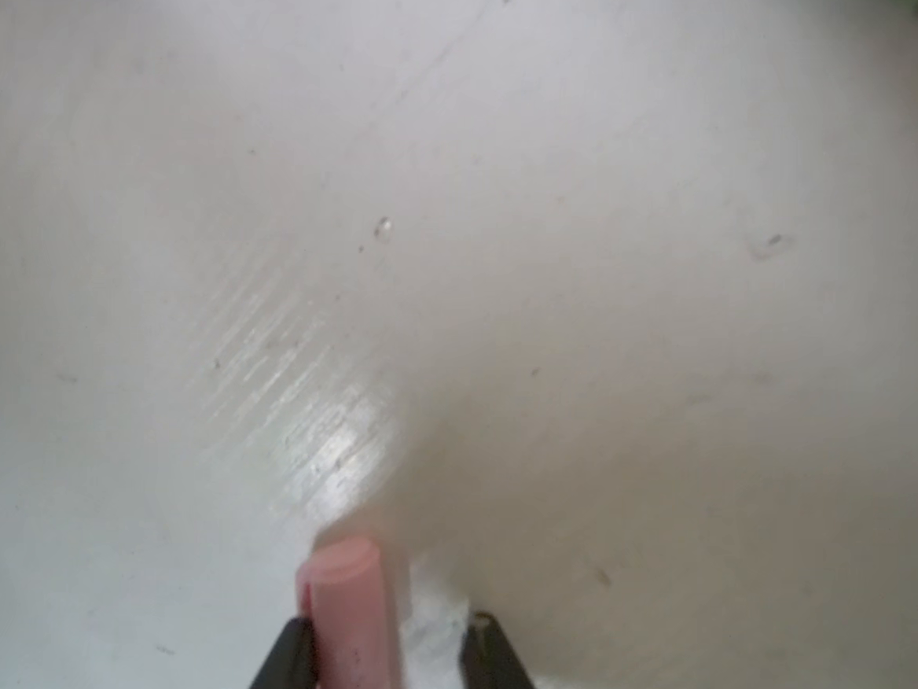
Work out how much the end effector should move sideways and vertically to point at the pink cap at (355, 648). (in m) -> 0.005 to the left / 0.002 up
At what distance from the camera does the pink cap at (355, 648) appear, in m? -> 0.092
